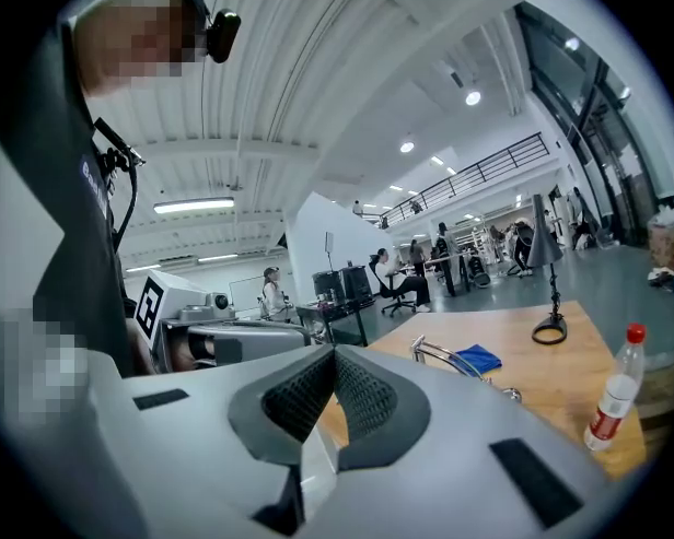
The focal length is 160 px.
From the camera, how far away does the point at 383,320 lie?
2.754m

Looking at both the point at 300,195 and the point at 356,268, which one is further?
the point at 356,268

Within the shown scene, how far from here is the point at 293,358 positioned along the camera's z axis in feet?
0.282

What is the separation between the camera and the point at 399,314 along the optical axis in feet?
9.265

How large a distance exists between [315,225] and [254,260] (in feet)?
7.829

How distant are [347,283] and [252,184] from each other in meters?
2.782

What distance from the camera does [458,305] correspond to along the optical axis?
7.288 feet

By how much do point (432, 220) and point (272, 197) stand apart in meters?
4.981

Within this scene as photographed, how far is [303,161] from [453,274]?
10.931 ft

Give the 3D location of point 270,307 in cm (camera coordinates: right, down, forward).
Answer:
(-120.4, 69.9, 285.7)

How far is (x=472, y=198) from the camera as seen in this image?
406.0 cm

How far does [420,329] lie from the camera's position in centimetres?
86.3

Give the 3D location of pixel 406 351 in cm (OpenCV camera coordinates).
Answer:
(32.3, 38.4, 69.3)

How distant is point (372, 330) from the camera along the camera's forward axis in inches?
99.09

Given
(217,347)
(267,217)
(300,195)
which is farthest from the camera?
(267,217)

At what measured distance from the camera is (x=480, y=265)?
2.626 m

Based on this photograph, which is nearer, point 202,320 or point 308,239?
point 202,320

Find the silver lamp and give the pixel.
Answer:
(461, 361)
